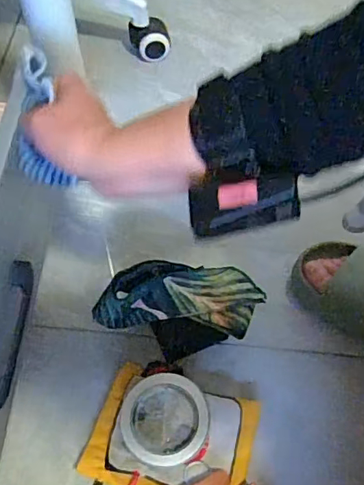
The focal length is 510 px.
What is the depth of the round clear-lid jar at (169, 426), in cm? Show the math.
Opposite edges: (164, 372), (163, 467)
Physical span ≈ 9.5 cm
Span in the image = √((164 − 163)² + (467 − 372)²) = 95 px
Distance from the camera = focal length × physical span / span in the image = 510 × 9.5 / 95 = 51.0 cm
